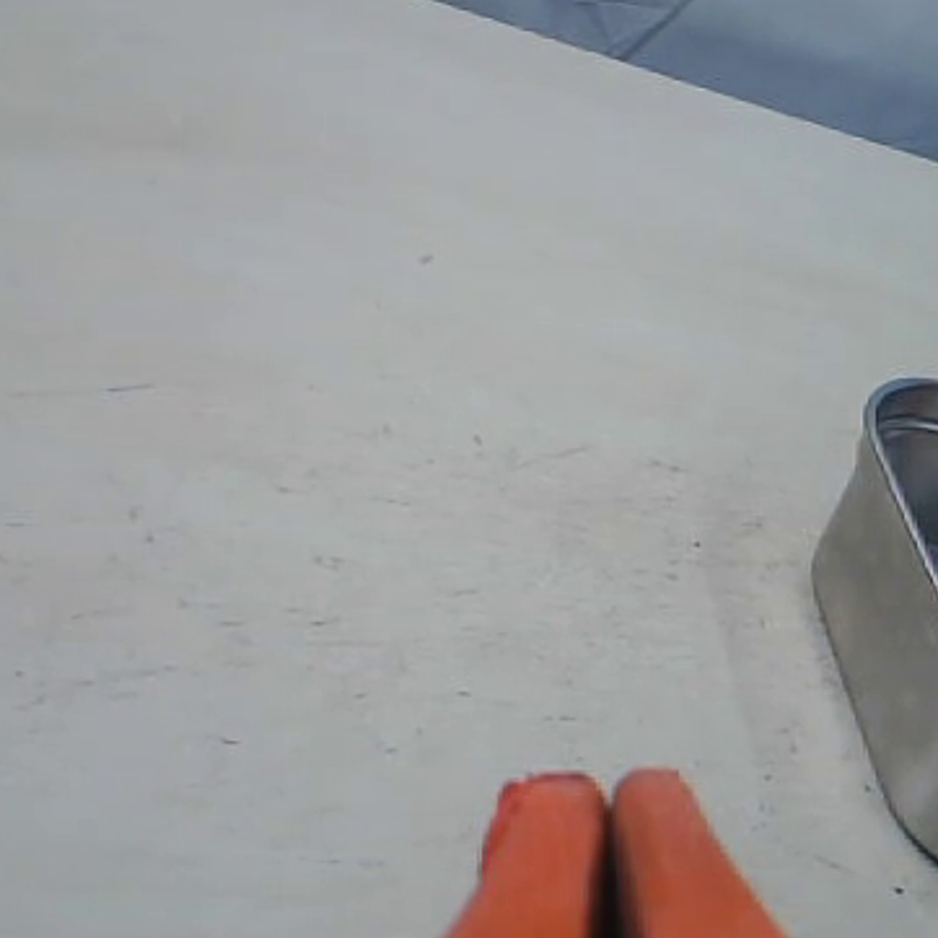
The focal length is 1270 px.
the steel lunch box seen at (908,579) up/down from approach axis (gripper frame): Down 5 cm.
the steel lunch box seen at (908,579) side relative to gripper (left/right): Right.
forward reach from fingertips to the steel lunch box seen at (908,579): 19 cm.
